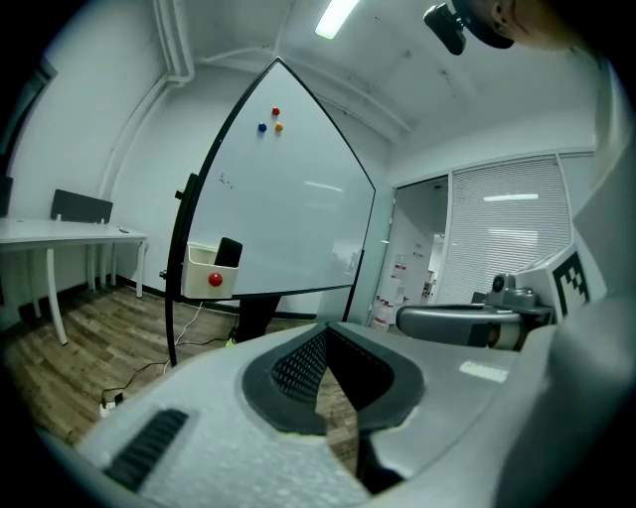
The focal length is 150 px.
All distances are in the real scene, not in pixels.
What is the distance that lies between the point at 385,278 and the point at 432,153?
6.856 ft

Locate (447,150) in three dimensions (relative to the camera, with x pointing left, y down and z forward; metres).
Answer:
(-1.725, -1.391, 1.452)

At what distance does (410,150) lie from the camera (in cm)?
202.0

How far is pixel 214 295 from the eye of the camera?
0.296 meters

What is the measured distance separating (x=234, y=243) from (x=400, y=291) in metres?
2.846

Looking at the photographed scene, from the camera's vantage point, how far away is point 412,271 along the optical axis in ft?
8.459

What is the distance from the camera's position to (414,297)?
8.747 feet

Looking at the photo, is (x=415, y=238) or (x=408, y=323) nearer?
(x=408, y=323)

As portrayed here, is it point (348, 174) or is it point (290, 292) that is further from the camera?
point (348, 174)

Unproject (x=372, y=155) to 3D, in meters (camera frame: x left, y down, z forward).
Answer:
(-0.878, -1.679, 2.277)

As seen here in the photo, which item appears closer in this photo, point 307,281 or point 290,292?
point 290,292

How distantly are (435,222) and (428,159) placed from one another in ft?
3.676

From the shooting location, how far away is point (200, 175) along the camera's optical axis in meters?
0.293

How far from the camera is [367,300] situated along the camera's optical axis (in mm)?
2202

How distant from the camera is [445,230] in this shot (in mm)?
1393

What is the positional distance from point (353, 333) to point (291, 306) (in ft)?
6.846

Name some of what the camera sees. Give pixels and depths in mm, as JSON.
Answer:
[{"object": "box", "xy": [207, 270], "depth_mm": 276}, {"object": "eraser", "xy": [230, 253], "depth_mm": 327}]

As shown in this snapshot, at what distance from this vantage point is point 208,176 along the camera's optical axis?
31.1 cm
